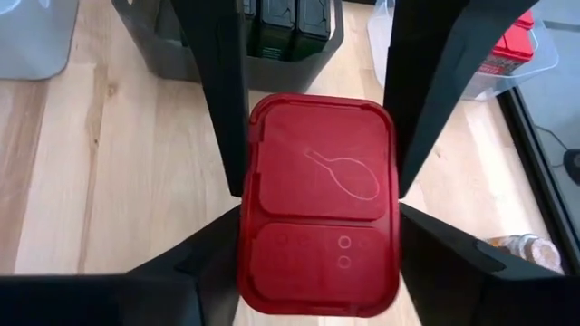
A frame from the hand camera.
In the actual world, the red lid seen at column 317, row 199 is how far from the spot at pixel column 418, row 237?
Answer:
3 cm
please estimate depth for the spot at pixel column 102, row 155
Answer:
26 cm
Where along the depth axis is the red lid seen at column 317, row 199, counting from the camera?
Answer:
8 cm
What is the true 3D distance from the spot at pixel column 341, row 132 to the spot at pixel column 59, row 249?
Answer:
26 cm
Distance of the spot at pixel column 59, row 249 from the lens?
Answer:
23 cm
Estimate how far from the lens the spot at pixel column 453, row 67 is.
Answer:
8 cm
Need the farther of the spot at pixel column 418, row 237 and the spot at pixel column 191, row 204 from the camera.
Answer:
the spot at pixel column 191, row 204
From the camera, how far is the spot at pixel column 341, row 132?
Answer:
9 cm
